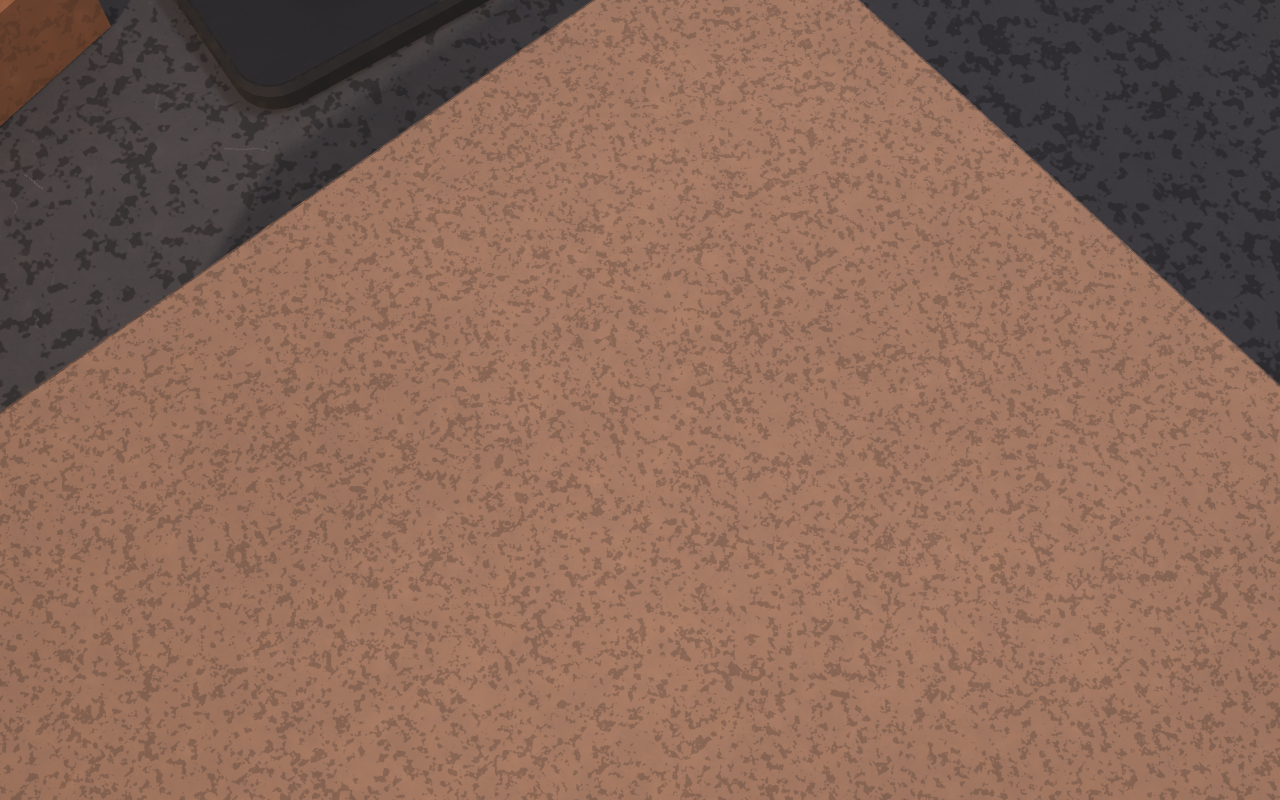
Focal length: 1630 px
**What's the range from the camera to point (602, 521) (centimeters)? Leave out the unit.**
25.5

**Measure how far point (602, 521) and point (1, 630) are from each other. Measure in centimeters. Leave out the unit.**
9.3

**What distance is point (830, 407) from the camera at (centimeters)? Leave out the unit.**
26.3

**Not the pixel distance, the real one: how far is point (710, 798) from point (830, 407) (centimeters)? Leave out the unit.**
6.5

